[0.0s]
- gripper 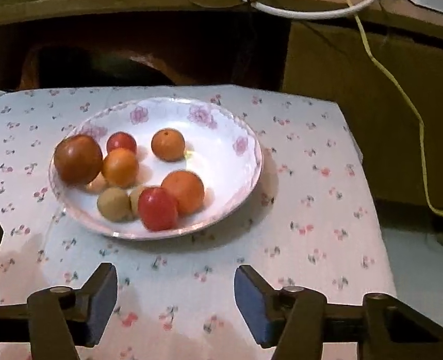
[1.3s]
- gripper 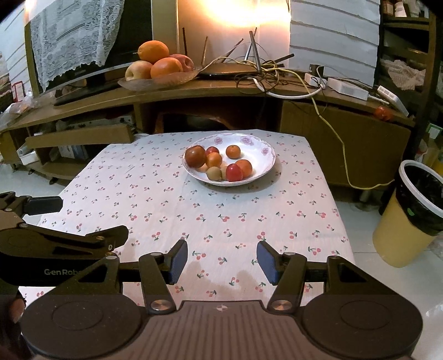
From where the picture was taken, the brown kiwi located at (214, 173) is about 35.7cm away.
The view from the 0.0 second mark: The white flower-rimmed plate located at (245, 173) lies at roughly 31.7cm from the camera.
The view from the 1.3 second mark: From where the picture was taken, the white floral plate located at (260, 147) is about 42.2cm away.
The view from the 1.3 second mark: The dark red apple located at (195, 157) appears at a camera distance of 36.8cm.
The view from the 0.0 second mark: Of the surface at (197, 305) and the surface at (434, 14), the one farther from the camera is the surface at (434, 14).
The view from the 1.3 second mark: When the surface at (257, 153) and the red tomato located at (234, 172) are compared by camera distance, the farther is the surface at (257, 153).
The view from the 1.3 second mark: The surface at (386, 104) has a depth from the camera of 47.6cm.
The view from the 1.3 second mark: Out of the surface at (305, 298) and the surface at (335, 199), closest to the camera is the surface at (305, 298).
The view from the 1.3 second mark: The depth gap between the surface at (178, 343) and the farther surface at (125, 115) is 49.4cm.
